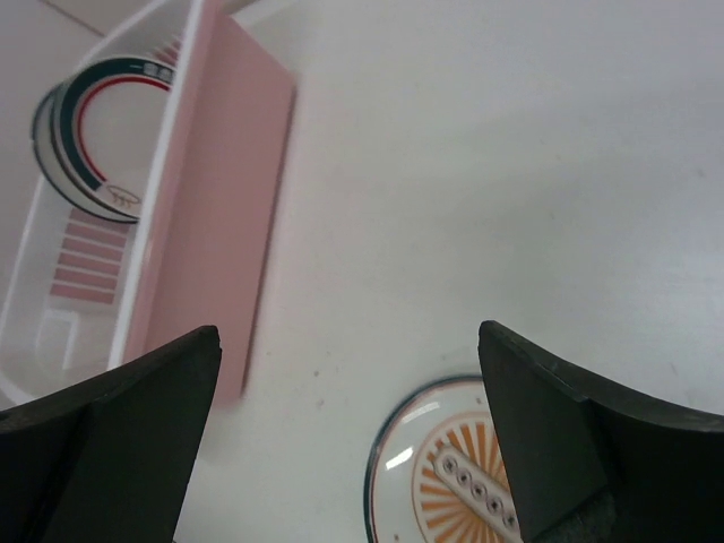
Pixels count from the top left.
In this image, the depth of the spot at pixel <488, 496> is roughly 29.3 cm.
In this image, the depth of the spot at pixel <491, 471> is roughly 29.5 cm.
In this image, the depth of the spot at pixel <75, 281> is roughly 56.8 cm.
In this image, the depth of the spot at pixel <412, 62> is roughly 42.5 cm.
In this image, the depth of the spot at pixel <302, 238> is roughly 45.9 cm.
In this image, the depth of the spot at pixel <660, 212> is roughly 27.4 cm.
